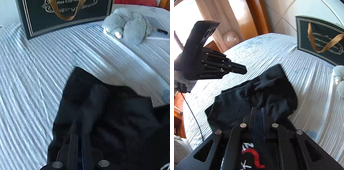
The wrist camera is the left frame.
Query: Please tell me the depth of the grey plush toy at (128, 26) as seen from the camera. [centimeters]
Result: approximately 33.0 cm
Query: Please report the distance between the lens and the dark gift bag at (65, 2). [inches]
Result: approximately 11.7 in
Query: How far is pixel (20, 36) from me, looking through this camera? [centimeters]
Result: approximately 34.7 cm
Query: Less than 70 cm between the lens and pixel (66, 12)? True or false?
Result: true
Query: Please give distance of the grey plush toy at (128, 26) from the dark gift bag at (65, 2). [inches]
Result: approximately 6.9 in
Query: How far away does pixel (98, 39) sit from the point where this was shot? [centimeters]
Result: approximately 34.6 cm
